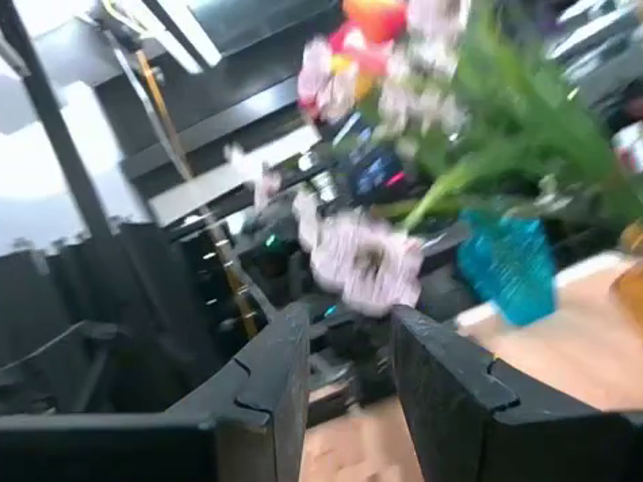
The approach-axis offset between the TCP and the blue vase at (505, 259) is 313 millimeters.
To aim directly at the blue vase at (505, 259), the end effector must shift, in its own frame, down.
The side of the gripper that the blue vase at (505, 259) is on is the right.
